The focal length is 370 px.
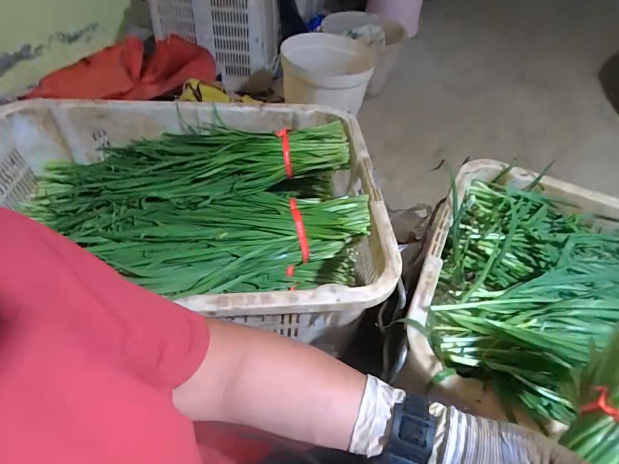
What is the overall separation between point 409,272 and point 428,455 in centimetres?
38.2

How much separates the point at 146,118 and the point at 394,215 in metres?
0.539

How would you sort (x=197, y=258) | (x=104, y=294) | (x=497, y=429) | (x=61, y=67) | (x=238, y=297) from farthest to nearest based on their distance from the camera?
(x=61, y=67)
(x=197, y=258)
(x=238, y=297)
(x=497, y=429)
(x=104, y=294)

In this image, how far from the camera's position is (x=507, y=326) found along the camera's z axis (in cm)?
47.3

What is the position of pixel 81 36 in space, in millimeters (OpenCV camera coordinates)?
(-838, -722, 1373)

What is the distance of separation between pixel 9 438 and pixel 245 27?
4.020ft

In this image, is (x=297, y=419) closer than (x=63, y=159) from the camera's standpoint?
Yes

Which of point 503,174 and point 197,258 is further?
point 503,174

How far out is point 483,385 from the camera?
428 millimetres

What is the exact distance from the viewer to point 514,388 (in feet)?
1.519

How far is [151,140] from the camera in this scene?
728 millimetres

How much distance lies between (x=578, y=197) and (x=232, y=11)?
104.9 cm

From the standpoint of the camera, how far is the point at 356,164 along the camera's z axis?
26.87 inches

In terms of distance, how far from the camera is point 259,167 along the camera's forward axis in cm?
69.3

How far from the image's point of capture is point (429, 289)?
1.679ft

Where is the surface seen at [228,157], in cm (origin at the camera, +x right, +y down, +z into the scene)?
(-14.8, -13.6, 68.5)

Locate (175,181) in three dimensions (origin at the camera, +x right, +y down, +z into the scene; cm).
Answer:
(-24.1, -9.1, 67.0)

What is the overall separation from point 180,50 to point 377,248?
1009mm

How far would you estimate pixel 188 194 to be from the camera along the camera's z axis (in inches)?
25.67

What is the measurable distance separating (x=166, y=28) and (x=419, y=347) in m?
1.223

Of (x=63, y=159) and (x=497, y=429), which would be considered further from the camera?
(x=63, y=159)

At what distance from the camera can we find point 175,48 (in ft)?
3.871

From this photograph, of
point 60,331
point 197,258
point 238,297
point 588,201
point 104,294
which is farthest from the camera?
point 588,201
